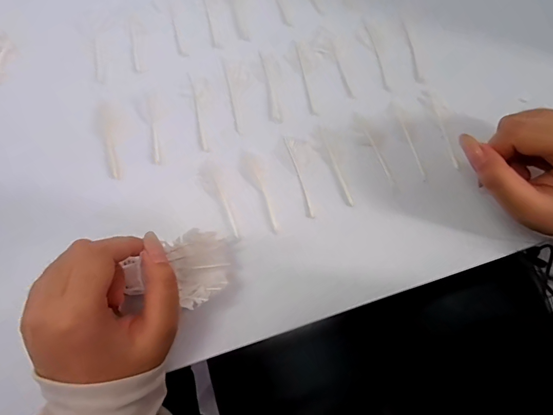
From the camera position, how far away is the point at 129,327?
0.242 metres

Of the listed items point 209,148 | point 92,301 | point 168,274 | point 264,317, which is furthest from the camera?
point 209,148

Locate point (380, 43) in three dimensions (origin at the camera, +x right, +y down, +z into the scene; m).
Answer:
(0.090, -0.142, 0.326)

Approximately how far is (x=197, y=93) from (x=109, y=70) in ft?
0.259

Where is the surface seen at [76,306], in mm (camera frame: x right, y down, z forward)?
(-110, 55, 214)

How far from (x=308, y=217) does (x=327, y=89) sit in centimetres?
11.1

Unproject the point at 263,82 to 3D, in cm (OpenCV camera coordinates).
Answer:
(-1.1, -10.6, 32.3)

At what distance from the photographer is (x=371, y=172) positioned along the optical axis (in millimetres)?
298

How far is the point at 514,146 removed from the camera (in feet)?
0.759

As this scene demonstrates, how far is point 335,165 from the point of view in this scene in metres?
0.302

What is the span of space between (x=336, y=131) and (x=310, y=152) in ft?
0.092

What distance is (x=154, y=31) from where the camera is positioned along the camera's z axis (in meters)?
0.337

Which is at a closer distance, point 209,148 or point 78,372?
point 78,372

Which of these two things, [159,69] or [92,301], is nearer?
[92,301]

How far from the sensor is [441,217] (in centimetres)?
28.9

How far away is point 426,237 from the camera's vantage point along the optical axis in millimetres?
289

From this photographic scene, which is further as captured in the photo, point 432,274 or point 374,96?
point 374,96

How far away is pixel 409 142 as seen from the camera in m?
0.305

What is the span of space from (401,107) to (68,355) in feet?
0.956

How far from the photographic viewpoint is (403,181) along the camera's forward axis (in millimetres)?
297

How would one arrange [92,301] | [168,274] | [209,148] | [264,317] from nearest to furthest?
[92,301], [168,274], [264,317], [209,148]

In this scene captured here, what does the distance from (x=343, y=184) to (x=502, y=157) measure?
0.111 m

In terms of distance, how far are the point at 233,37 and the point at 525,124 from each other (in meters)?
0.239
